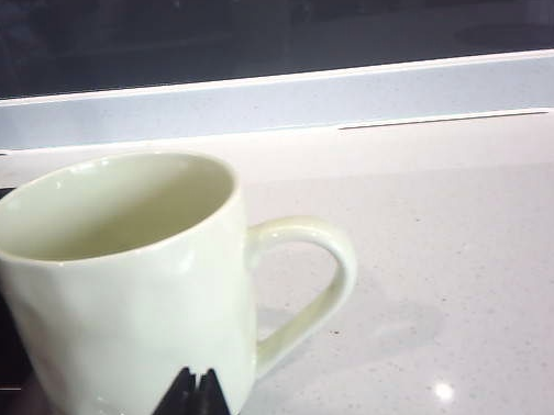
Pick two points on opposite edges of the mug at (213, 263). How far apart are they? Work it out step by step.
Actual size ≈ 10.4 cm
Opposite edges: (24, 344), (318, 219)
Apparent size = √((318 - 24)² + (344 - 219)²) = 319 px
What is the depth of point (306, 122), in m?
0.495
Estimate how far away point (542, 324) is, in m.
0.223
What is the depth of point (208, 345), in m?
0.164
